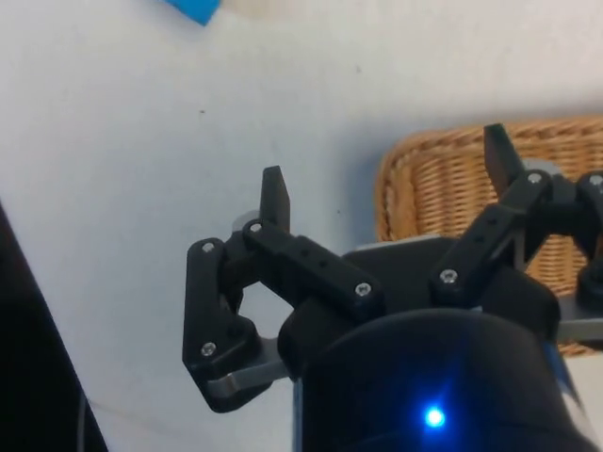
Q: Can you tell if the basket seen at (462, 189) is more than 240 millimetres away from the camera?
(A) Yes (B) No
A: (A)
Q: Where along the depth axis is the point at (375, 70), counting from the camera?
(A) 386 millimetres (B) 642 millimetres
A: (A)
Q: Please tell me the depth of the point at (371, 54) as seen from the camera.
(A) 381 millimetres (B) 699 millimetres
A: (A)
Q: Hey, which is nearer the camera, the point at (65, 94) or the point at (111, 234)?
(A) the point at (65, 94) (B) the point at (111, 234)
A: (A)
